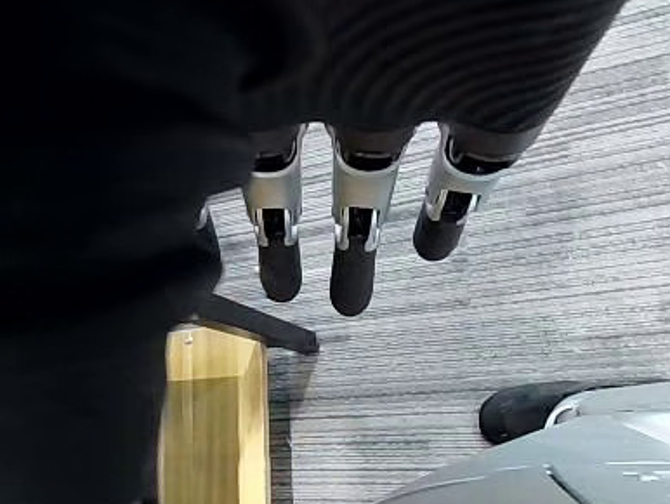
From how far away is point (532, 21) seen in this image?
7.0 centimetres

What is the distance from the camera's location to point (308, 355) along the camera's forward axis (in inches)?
22.90

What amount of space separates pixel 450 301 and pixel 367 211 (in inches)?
15.77

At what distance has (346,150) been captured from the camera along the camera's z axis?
14.2 centimetres

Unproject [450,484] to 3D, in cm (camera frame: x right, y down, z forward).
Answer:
(2.7, 5.4, 11.5)

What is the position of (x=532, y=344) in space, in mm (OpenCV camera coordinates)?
(192, 91, 506)

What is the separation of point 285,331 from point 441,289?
0.555ft

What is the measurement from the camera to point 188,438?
493 millimetres

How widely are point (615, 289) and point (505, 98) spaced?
473 millimetres

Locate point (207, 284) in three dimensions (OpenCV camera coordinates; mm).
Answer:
(-15, 4, 60)

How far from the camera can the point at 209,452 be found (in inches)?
19.14

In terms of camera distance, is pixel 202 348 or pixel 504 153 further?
pixel 202 348

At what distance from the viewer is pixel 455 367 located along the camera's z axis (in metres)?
0.524

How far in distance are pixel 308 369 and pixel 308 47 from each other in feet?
1.756

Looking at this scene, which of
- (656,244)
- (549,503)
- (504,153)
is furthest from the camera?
(656,244)

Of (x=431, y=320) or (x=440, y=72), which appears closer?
(x=440, y=72)

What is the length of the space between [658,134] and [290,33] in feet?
1.831

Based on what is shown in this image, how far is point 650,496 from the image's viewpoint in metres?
0.100

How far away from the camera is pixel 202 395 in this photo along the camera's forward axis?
50.4cm

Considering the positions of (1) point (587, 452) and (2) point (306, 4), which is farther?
(1) point (587, 452)

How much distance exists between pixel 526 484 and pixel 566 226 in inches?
18.20

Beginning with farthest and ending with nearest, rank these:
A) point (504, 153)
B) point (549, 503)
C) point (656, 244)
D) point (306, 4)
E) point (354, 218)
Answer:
point (656, 244), point (354, 218), point (504, 153), point (549, 503), point (306, 4)

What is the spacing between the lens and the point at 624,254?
50.1 centimetres
